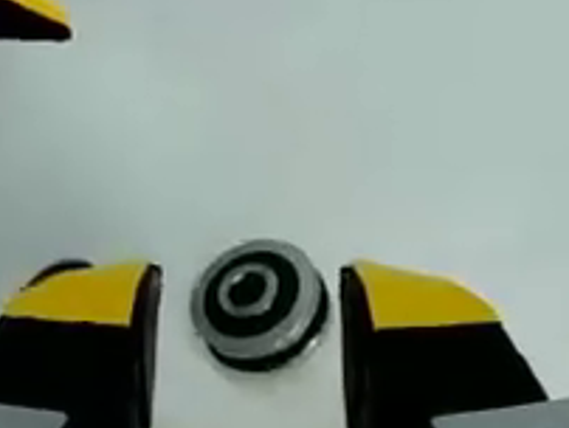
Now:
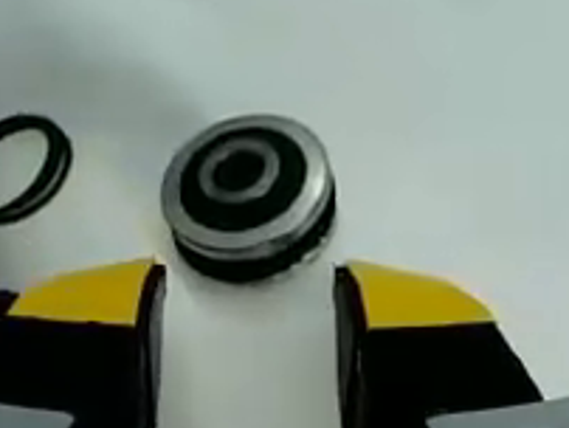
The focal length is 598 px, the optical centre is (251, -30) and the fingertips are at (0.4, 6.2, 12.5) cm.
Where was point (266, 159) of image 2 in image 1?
[267, 278]
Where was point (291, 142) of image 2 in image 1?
[285, 261]
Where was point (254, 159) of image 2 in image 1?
[259, 279]
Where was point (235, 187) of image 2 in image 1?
[246, 302]
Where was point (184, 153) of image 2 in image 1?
[205, 276]
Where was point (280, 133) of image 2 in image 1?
[277, 255]
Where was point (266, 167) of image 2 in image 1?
[268, 284]
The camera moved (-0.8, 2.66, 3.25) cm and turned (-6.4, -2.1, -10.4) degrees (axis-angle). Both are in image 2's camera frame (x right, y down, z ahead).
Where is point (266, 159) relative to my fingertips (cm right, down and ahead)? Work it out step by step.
Same point in image 1: (267, 278)
Lens distortion: too large to triangulate
Estimated depth: about 13.6 cm
Right of the camera = (x - centre x) * depth / focal length = (266 - 251) * 13.6 / 598 = 0.3 cm
Down from the camera = (y - centre y) * depth / focal length = (159 - (-30)) * 13.6 / 598 = 4.3 cm
From the fingertips = (right, down, depth) - fingertips = (0.3, 4.3, 13.6) - (0.4, 6.2, 12.5) = (-0.1, -1.9, 1.1) cm
Between the fingers? maybe
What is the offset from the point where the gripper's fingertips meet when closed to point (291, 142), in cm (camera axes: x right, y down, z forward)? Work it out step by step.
Same point in image 1: (285, 261)
Lens distortion: too large to triangulate
Estimated depth: about 13.9 cm
Right of the camera = (x - centre x) * depth / focal length = (291 - 251) * 13.9 / 598 = 0.9 cm
Down from the camera = (y - centre y) * depth / focal length = (142 - (-30)) * 13.9 / 598 = 4.0 cm
From the fingertips = (right, down, depth) - fingertips = (0.9, 4.0, 13.9) - (0.4, 6.2, 12.5) = (0.5, -2.2, 1.4) cm
Between the fingers? no
